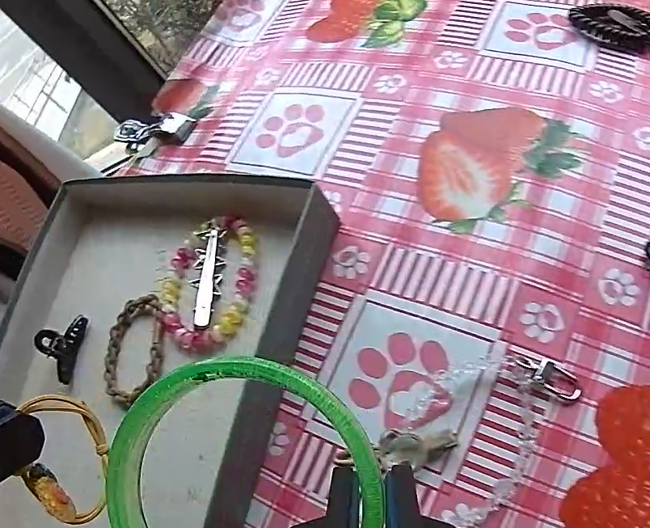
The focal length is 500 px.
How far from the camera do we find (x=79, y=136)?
2671 millimetres

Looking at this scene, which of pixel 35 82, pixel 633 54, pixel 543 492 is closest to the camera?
pixel 543 492

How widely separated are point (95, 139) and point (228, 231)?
2.702 meters

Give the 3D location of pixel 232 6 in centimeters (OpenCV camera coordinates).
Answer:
(-8.5, -23.4, 40.0)

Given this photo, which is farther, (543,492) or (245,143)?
(245,143)

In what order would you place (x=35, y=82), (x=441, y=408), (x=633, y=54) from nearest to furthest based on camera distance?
(x=441, y=408) → (x=633, y=54) → (x=35, y=82)

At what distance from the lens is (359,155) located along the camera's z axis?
0.931 ft

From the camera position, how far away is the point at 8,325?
294 millimetres

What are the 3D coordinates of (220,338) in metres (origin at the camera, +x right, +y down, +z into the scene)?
(-0.054, 0.037, 0.249)

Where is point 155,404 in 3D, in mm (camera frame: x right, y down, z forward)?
(-47, 37, 128)

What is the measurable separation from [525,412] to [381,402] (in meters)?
0.064

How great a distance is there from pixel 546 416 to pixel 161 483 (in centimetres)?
19.3

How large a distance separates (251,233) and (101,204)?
141mm

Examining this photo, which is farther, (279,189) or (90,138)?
(90,138)

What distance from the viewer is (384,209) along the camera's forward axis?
0.856 feet

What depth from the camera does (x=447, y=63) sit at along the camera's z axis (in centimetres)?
29.5

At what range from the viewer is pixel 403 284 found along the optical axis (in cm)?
23.7

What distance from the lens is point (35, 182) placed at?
0.598 meters

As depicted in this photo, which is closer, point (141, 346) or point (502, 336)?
point (502, 336)

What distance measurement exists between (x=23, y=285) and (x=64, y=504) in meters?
0.210

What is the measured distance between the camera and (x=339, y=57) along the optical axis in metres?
0.331

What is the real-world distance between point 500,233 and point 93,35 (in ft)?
2.270

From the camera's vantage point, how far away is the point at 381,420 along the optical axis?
8.29 inches
